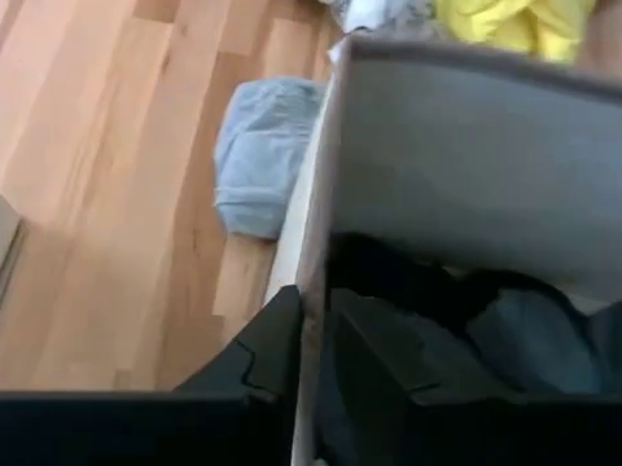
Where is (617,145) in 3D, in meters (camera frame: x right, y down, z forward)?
(0.121, -0.035, 0.175)

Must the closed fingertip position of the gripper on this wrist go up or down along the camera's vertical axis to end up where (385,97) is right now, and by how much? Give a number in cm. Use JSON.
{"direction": "up", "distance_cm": 7.2}

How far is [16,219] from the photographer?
0.972 ft

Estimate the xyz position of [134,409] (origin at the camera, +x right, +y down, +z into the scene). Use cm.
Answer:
(-1.5, 1.5, 3.4)

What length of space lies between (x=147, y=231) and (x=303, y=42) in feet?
0.723

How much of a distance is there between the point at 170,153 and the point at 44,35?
156 mm

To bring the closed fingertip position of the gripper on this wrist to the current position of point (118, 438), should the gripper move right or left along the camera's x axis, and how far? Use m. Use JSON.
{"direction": "left", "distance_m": 0.019}

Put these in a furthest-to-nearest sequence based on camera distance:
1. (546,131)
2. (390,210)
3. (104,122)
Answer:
(104,122) > (390,210) > (546,131)

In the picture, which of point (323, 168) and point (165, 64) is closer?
point (323, 168)

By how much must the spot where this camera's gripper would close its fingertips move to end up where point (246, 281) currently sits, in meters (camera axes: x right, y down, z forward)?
(-0.052, 0.017, 0.206)

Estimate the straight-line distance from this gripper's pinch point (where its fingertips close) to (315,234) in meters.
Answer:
0.020

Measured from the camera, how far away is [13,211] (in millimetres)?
291

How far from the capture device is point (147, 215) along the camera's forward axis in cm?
31.7

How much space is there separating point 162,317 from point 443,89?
240 mm

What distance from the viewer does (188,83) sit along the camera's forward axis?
0.353 m

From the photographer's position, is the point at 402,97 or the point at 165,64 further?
the point at 165,64

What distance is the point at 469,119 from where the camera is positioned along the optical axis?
0.172 meters

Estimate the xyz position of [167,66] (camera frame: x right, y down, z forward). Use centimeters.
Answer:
(-12.4, -14.4, 35.4)

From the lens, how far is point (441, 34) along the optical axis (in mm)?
365

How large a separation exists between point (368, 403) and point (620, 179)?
7.07 inches

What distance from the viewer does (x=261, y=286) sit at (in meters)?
0.317

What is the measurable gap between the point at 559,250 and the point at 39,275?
1.141ft

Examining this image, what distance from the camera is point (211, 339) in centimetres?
30.0

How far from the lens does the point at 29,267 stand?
0.958 ft

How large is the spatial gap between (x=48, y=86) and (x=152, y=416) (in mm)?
387

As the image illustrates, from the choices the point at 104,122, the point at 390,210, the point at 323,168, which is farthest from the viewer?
the point at 104,122

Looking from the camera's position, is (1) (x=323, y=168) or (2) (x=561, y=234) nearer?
(1) (x=323, y=168)
